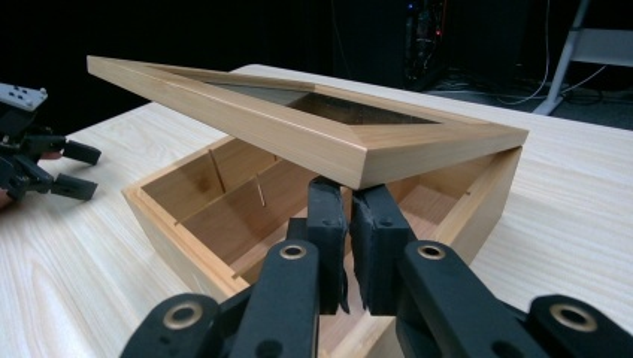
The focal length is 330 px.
The distance from the camera to the lid at pixel x=299, y=134 is 9.6 cm.
The camera sees the spot at x=409, y=243 at a depth of 7.2 cm.
The image puts the spot at x=260, y=124 at a depth of 11.4 cm.
Relative to the camera, the spot at x=117, y=133 sits at a depth of 54.0 cm.
Going straight from the spot at x=108, y=306 to the lid at pixel x=299, y=134 covers 26.2 cm.
The camera sees the spot at x=108, y=306 at a depth of 26.3 cm.
Along the camera's viewing axis, the spot at x=79, y=276 is 29.2 cm out.
Measured from the camera, the spot at x=602, y=84 is 185.8 cm away.
